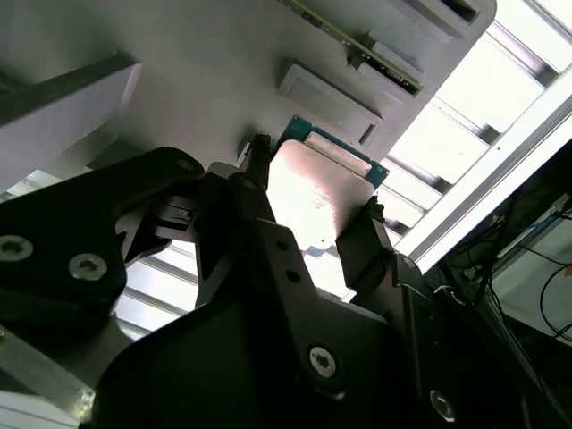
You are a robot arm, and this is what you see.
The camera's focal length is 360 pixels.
range the point at x=311, y=58 to the cpu located at x=317, y=191: 8.2 centimeters
the cpu located at x=317, y=191 depth estimate: 14.0 centimeters
depth reading for the point at x=311, y=58: 18.2 centimeters
distance between the point at x=176, y=26 and the point at x=317, y=199: 11.5 centimeters
the point at x=176, y=26 range from camera: 17.5 centimeters
the point at x=544, y=195 camera distance: 109.1 centimeters
line length the point at x=423, y=50 to the point at x=544, y=195: 117.4 centimeters
d_depth(the point at x=222, y=108, the point at x=317, y=199): 5.4 centimeters
